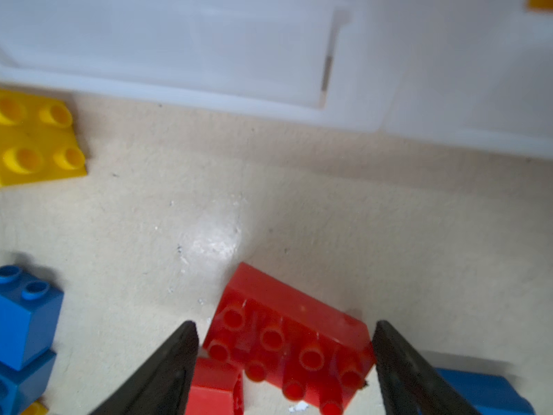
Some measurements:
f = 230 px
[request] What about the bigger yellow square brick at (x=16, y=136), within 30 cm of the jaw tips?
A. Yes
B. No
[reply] A.
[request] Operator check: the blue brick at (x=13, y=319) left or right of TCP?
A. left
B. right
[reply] A.
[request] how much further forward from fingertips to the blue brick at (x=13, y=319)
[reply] 1.7 cm
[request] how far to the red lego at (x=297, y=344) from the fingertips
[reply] 0.8 cm
